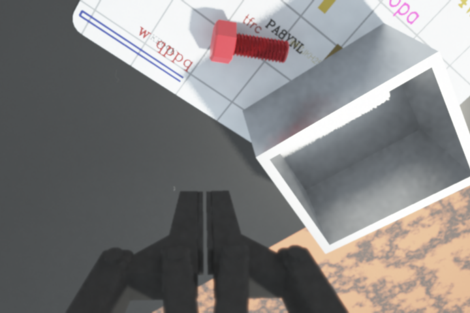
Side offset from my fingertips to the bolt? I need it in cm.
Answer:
4 right
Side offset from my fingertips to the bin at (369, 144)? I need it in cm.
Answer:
17 right
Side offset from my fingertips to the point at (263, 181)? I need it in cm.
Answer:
7 right
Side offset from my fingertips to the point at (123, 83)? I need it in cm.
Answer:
8 left
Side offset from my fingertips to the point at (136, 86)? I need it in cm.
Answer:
6 left
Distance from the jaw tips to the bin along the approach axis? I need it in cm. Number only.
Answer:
26
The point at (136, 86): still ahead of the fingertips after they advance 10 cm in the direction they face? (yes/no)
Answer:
yes
